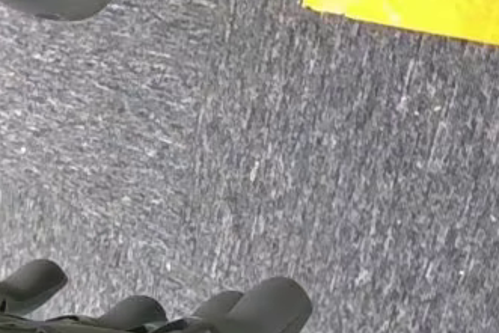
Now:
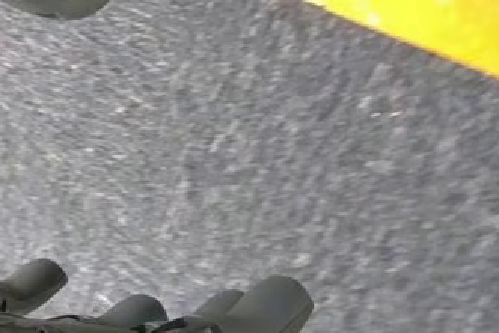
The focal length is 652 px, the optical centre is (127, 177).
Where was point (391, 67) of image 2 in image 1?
[423, 62]
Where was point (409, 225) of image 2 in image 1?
[472, 221]
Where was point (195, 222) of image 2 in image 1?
[244, 255]
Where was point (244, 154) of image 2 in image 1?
[286, 176]
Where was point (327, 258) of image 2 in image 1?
[390, 270]
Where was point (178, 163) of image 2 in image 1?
[218, 197]
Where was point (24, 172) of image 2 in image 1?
[63, 232]
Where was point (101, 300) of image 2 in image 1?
out of view
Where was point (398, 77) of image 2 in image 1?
[433, 71]
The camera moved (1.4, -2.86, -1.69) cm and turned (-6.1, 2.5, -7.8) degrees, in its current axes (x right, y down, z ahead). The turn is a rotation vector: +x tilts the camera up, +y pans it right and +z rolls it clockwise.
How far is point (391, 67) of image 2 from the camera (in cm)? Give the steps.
In image 1: (423, 62)
Lens distortion: small
Corrected for the turn = (423, 62) rotated by (6.1, -2.5, 7.8) degrees = (413, 32)
Shift in y = 32 − 67 = -35 px
Pixels from centre = 32 − 177 = -145 px
Depth = (focal length × move down − pixels from centre × move ahead) ÷ shift = (652 × (-2.86) − (-145) × (-1.69)) ÷ (-35) = (-1864.72 − 245.05) ÷ (-35) = -2109.77 ÷ (-35) = 60.3 cm
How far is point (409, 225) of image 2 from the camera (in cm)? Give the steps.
In image 1: (472, 221)
Lens distortion: small
Corrected for the turn = (472, 221) rotated by (6.1, -2.5, 7.8) degrees = (431, 195)
Shift in y = 195 − 225 = -30 px
Pixels from centre = 195 − 177 = 18 px
Depth = (focal length × move down − pixels from centre × move ahead) ÷ shift = (652 × (-2.86) − 18 × (-1.69)) ÷ (-30) = (-1864.72 − (-30.42)) ÷ (-30) = -1834.3 ÷ (-30) = 61.1 cm
